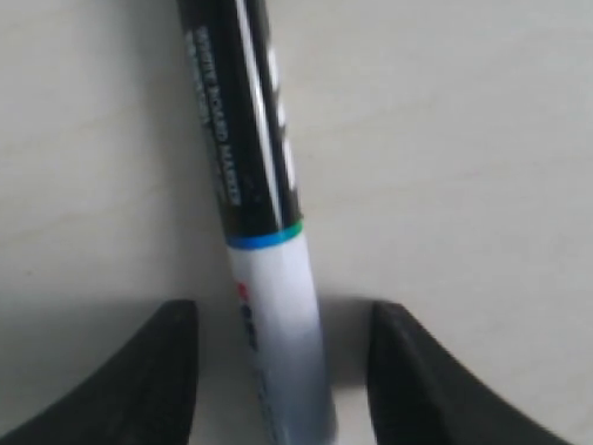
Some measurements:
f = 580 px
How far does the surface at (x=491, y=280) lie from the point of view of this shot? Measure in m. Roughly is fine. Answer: 0.12 m.
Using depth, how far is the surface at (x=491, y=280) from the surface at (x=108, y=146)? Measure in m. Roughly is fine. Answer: The distance is about 0.08 m.
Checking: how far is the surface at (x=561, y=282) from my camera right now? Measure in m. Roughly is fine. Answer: Somewhere near 0.12 m.
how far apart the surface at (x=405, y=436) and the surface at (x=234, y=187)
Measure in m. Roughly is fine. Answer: Estimated: 0.05 m.
